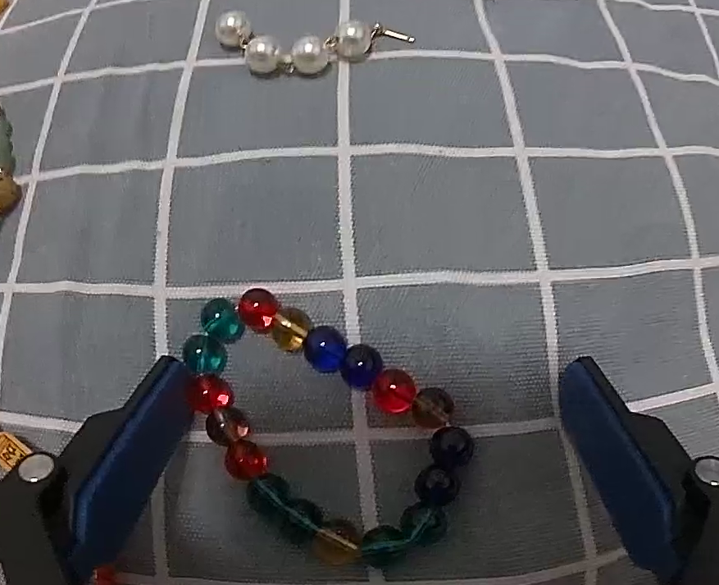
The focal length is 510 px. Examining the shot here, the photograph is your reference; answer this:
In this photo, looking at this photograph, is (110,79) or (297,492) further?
(110,79)

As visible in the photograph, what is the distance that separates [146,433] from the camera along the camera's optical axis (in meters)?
0.09

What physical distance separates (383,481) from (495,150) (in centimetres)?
9.0

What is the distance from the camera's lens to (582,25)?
0.482ft

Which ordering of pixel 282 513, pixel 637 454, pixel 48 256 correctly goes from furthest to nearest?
pixel 48 256, pixel 282 513, pixel 637 454

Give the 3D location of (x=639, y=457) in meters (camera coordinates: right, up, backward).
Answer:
(0.047, -0.030, -0.074)

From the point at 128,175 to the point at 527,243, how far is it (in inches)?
4.33

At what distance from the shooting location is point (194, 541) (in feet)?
0.33

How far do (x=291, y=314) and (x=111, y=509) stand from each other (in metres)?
0.06

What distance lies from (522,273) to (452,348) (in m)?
0.03

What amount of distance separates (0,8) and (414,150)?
0.20 meters

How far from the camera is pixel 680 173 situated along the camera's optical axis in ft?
0.42

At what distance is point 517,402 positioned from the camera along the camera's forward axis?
0.11 meters

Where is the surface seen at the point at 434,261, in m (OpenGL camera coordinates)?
(0.018, 0.007, -0.121)

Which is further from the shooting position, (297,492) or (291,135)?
(291,135)

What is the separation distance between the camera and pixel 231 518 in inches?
4.02

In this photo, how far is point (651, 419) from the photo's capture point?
82mm

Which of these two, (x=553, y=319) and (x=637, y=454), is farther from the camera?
(x=553, y=319)

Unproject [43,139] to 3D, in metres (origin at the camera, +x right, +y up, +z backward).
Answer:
(-0.102, 0.045, -0.133)

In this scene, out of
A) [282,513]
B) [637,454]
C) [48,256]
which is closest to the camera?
[637,454]

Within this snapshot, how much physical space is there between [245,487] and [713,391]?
119 millimetres

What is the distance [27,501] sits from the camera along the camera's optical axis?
0.205 feet

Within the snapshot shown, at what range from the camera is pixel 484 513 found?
0.10 m
